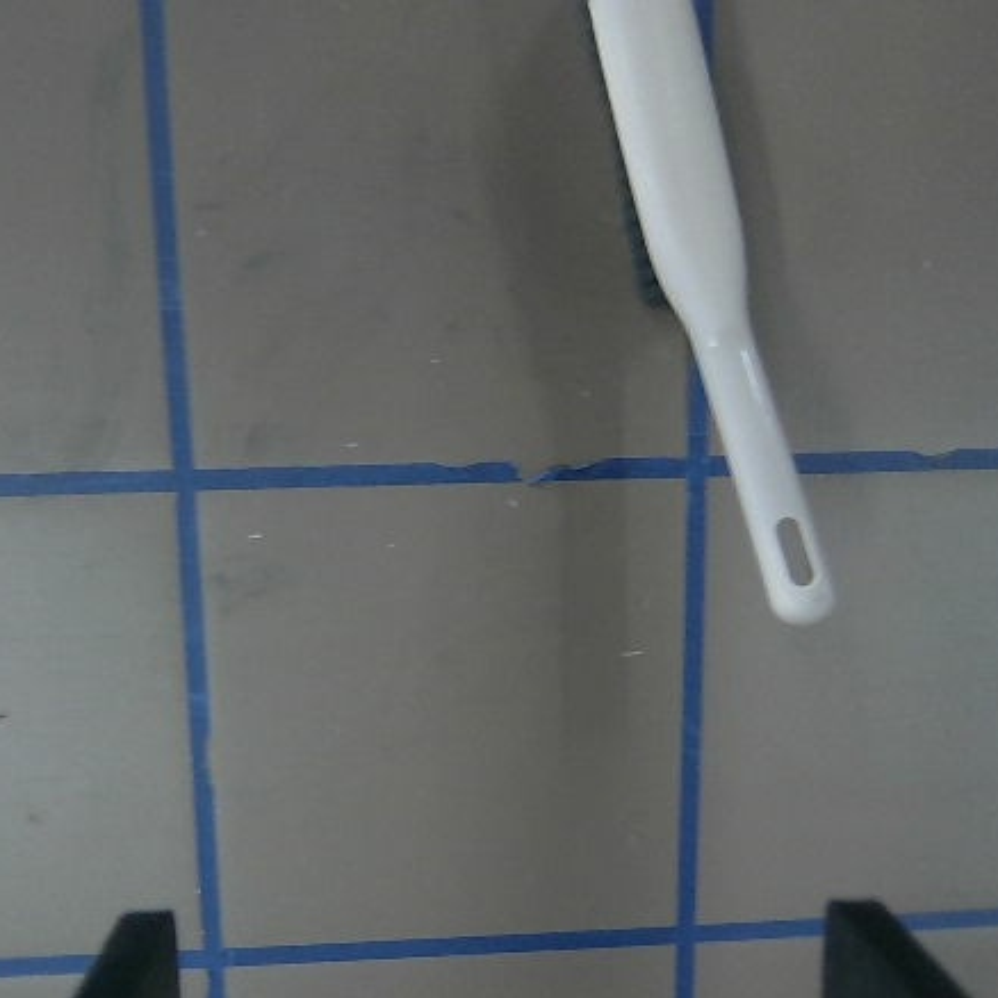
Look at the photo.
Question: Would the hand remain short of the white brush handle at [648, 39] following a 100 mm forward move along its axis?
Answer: yes

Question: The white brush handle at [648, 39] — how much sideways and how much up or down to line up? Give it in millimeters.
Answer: 78 mm to the right; 233 mm up

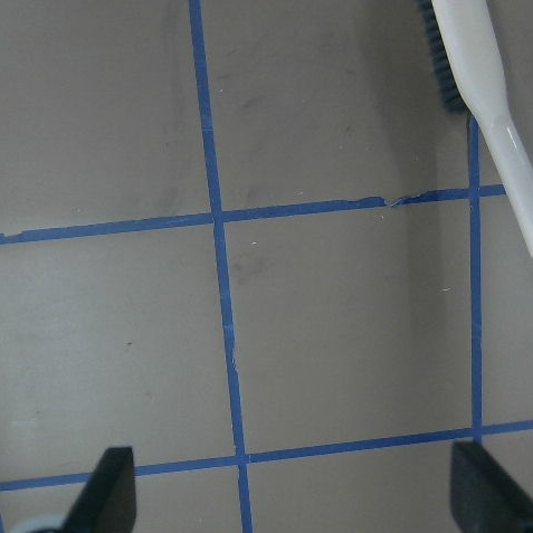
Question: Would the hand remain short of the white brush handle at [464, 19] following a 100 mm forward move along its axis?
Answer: yes

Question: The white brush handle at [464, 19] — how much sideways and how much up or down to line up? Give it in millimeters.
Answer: 152 mm to the right; 228 mm up

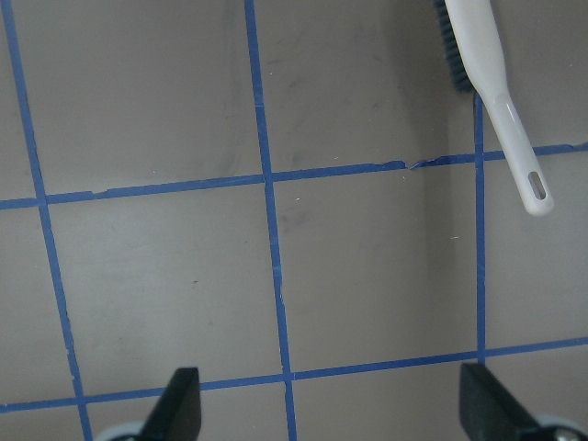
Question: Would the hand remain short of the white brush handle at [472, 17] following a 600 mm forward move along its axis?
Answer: no

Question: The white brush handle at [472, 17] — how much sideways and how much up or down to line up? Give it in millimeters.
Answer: 154 mm to the right; 227 mm up

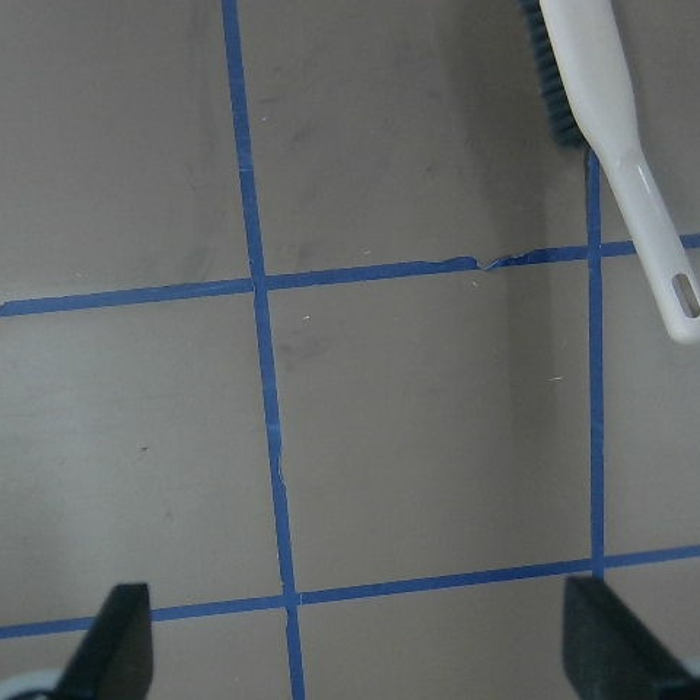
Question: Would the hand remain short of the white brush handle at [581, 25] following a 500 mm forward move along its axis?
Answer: no

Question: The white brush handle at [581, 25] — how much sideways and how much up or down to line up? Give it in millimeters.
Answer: 152 mm to the right; 228 mm up

